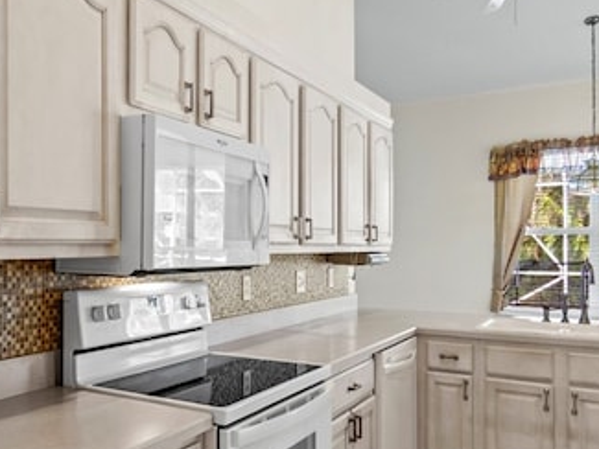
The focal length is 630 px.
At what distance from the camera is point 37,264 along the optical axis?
1750mm

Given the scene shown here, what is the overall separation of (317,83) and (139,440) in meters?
2.04

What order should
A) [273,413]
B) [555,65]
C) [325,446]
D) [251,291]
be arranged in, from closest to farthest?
1. [273,413]
2. [325,446]
3. [251,291]
4. [555,65]

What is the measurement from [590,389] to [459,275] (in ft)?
12.5

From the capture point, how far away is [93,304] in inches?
72.4

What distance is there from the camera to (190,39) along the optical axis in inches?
78.7

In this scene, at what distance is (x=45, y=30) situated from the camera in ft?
4.65

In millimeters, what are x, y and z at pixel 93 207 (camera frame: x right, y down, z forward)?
(-535, -45, 1574)

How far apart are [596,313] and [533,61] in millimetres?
2395

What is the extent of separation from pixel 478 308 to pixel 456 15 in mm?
2958

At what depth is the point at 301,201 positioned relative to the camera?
2780mm

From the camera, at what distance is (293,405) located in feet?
6.17

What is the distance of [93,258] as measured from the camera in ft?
5.60

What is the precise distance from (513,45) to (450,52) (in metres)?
0.49

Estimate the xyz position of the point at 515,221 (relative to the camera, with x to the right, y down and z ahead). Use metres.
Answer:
(2.07, -0.02, 6.57)

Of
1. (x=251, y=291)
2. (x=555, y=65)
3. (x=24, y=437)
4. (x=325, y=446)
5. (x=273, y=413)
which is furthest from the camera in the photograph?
(x=555, y=65)

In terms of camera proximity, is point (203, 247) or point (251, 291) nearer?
point (203, 247)

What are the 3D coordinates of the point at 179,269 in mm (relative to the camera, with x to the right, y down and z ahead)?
(-352, 132, 1805)

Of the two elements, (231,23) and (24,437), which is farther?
(231,23)

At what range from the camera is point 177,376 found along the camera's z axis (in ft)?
6.54

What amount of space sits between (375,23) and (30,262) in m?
4.15

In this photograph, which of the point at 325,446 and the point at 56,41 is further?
the point at 325,446

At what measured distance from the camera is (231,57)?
2252mm
